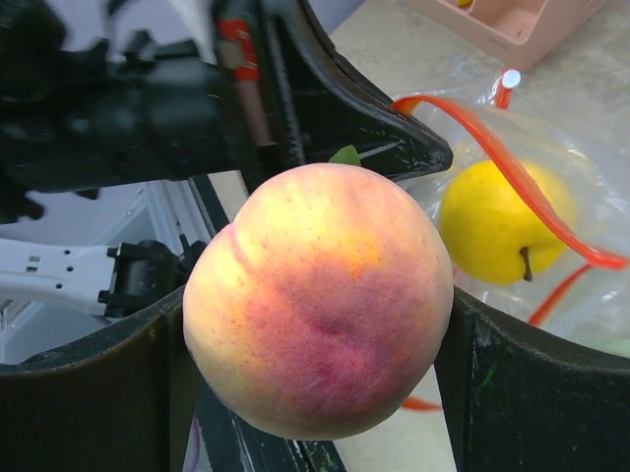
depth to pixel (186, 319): 100 mm
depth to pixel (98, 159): 165 mm
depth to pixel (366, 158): 191 mm
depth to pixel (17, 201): 185 mm
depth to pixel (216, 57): 127 mm
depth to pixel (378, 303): 87 mm
